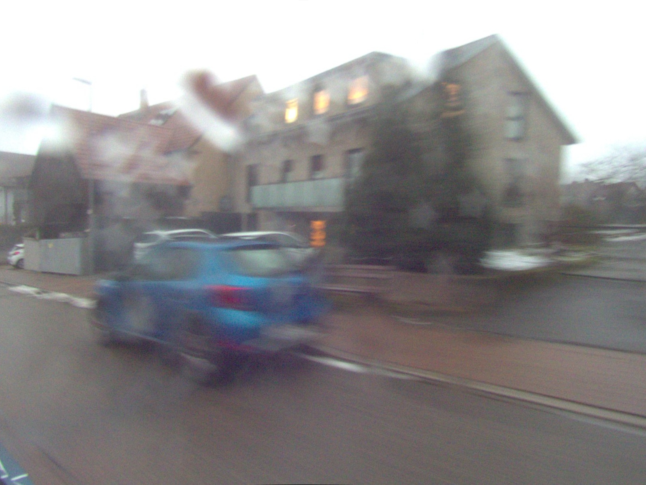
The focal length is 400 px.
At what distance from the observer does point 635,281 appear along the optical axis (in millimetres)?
7966

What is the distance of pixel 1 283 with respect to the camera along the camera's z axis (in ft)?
55.3

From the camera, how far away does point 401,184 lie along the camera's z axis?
26.3ft

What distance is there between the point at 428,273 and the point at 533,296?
1.93 meters

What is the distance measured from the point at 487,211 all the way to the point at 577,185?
7448mm

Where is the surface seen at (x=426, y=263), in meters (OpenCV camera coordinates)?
(1.98, 0.40, 7.81)

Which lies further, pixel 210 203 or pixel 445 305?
pixel 210 203

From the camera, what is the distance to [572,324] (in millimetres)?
6146

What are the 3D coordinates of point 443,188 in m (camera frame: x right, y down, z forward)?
(2.22, -0.97, 7.53)

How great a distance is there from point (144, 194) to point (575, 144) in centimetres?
2076

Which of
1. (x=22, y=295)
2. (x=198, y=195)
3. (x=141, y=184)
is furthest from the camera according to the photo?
(x=198, y=195)

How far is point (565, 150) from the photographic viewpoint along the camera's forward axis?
1936cm

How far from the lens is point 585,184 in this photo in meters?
12.9

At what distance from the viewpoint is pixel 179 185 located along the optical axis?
820 inches

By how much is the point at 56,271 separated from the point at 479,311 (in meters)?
19.7

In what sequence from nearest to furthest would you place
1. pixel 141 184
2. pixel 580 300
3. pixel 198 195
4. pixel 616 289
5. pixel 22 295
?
pixel 580 300, pixel 616 289, pixel 22 295, pixel 141 184, pixel 198 195

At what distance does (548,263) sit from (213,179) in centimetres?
1762

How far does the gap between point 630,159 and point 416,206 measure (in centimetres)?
2008

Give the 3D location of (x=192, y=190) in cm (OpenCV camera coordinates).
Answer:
(-698, -267, 2123)

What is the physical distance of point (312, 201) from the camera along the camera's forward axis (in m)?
16.2

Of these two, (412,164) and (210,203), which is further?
(210,203)

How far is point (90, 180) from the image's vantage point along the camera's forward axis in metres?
17.2

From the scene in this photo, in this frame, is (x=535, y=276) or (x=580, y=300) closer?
(x=580, y=300)
